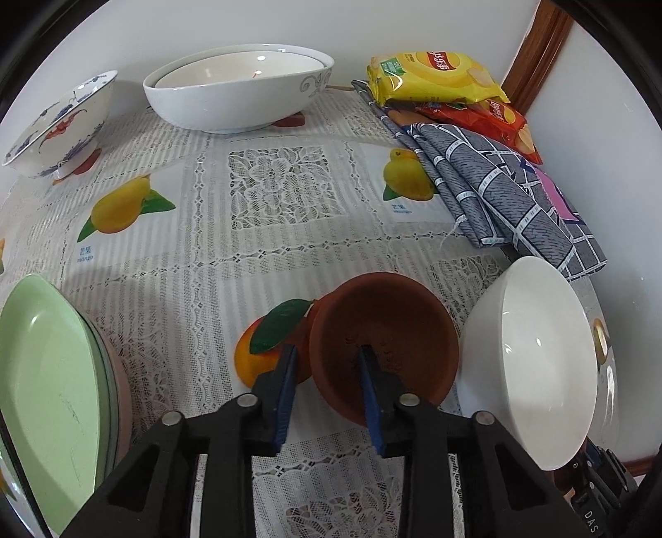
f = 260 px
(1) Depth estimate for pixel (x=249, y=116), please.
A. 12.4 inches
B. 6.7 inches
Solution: B
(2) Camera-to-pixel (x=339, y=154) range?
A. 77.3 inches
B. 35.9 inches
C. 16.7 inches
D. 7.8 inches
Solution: D
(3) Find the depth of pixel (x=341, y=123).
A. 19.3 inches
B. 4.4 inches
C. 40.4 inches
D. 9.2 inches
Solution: D
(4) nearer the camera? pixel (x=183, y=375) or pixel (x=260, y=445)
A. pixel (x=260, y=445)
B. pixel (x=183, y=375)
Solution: A
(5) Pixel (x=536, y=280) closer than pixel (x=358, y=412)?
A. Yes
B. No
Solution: B
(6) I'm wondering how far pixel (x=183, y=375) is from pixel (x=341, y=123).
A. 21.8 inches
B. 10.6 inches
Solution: B
